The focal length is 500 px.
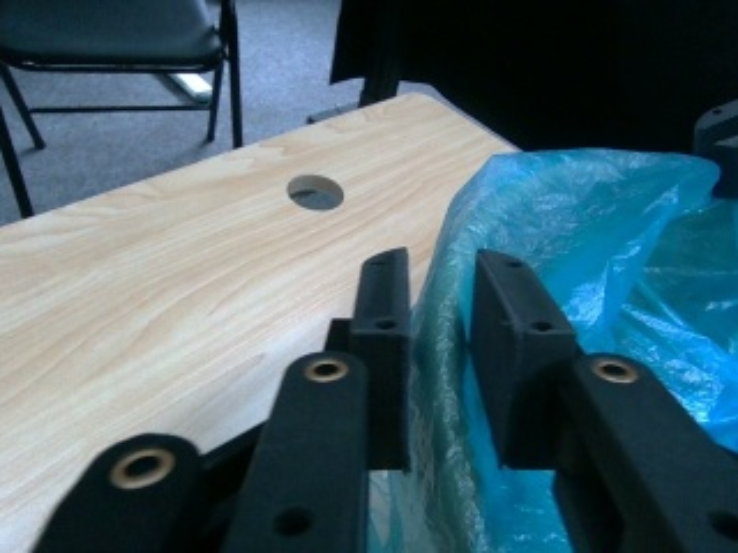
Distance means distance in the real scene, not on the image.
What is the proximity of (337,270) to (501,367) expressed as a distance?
0.309 m

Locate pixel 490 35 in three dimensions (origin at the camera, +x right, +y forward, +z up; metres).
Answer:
(0.334, 1.359, 0.664)

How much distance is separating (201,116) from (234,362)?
4.613 feet

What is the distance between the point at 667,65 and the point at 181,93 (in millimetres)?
1353

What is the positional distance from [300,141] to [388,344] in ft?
1.463

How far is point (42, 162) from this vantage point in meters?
1.278

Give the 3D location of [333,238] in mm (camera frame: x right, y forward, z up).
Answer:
(-28, 410, 31)

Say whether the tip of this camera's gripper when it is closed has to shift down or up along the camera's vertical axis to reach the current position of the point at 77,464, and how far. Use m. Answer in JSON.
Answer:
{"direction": "down", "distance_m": 0.088}

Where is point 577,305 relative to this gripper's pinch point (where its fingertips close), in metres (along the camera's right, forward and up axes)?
(0.041, 0.020, 0.000)

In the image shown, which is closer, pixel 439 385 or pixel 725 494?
pixel 725 494

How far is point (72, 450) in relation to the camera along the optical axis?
10.38 inches

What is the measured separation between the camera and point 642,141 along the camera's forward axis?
1.178m

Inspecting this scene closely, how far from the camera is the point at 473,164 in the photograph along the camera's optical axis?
52.8cm

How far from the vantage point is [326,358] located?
0.074 meters

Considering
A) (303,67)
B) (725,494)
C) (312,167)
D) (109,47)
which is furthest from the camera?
(303,67)

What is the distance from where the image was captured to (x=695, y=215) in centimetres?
17.3

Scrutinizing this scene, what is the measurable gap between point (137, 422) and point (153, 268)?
4.57 inches

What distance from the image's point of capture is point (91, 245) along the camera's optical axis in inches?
14.07

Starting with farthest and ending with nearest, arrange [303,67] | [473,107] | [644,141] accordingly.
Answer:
[303,67], [473,107], [644,141]

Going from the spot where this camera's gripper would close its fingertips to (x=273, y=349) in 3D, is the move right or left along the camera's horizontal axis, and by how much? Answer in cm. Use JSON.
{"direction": "left", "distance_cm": 7.7}

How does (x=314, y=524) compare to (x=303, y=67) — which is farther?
(x=303, y=67)

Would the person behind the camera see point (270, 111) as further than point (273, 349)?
Yes

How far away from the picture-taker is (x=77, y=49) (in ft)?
2.820

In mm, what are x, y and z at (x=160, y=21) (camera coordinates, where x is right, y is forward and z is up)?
(-397, 972, 487)

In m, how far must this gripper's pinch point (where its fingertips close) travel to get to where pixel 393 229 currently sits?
0.322

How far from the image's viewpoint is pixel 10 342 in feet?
0.976

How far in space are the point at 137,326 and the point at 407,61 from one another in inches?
55.32
